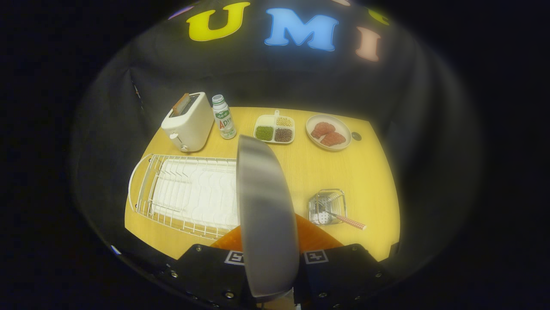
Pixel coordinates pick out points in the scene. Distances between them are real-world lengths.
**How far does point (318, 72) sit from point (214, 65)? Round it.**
21 inches.

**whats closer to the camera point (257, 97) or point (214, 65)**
Point (214, 65).

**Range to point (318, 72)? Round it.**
22 inches.

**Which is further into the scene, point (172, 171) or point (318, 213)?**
Point (172, 171).

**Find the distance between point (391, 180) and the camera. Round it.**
18 inches.

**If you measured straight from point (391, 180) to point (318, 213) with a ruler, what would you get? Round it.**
15 inches.

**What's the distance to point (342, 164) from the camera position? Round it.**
19 inches.

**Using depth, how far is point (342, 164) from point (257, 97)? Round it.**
23 inches.

